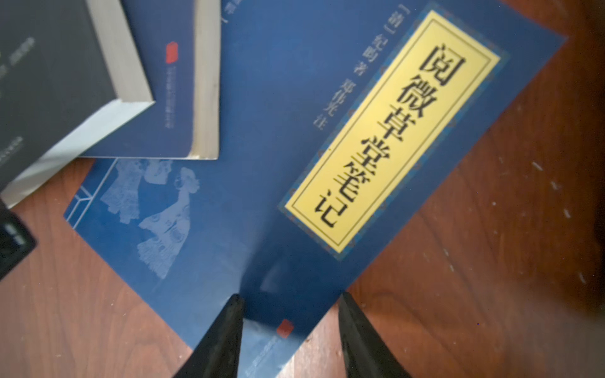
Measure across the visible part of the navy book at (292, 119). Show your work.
True size ≈ 10.5 cm
Opposite edges: (221, 58), (408, 219)
Size in the image = √((408 − 221)² + (219 − 58)²) = 247 px
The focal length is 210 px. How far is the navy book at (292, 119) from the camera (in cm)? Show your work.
Depth = focal length × true size ÷ size in the image = 210 × 10.5 ÷ 247 = 8.9 cm
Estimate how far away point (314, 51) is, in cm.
9.1
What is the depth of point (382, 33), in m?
0.087
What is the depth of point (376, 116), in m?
0.089
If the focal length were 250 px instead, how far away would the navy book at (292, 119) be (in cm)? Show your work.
Depth = focal length × true size ÷ size in the image = 250 × 10.5 ÷ 247 = 10.6 cm
